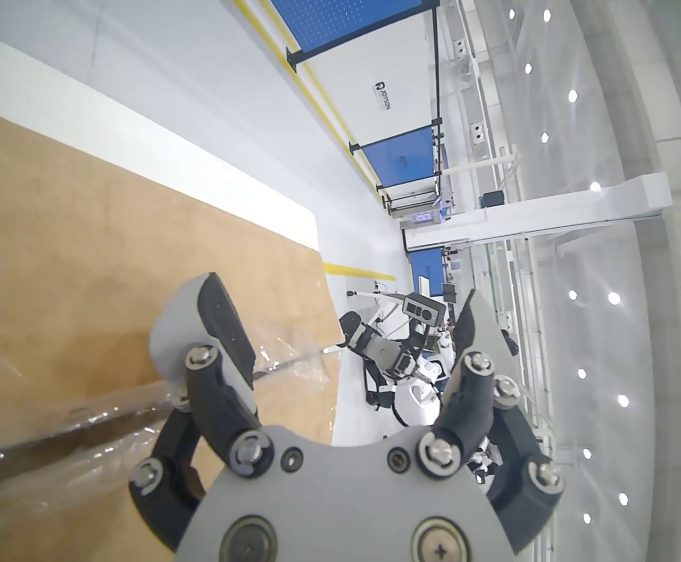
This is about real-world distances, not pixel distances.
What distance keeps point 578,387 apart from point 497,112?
651.4cm

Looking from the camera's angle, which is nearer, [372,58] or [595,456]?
[372,58]

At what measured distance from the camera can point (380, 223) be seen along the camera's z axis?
459.4 centimetres

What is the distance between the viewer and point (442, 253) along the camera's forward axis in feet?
18.86

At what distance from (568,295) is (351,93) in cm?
645.3

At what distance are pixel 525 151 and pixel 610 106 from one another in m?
1.62

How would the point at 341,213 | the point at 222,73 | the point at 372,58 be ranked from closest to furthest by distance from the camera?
the point at 222,73, the point at 372,58, the point at 341,213

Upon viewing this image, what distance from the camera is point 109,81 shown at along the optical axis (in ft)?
2.40

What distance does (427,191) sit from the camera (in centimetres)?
501.3

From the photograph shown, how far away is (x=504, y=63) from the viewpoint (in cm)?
527.0

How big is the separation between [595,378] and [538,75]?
658.2 centimetres

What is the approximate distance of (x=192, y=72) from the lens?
41.54 inches

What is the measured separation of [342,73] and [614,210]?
17.382 ft

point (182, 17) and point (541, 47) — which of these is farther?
point (541, 47)

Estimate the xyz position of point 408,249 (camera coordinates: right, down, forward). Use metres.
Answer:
(1.434, -0.739, 5.827)

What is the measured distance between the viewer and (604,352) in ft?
16.25

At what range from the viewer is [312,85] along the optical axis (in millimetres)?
2227

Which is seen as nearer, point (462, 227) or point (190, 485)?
point (190, 485)

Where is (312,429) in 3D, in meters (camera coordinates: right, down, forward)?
(-0.035, 0.154, 0.261)

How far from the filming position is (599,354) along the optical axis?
505.2cm

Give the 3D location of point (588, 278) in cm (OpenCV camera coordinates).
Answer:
(521.4, -6.3, 521.7)

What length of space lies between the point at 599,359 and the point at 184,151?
756.9 centimetres

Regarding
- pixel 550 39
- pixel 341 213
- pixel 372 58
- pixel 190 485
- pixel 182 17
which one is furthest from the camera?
pixel 550 39
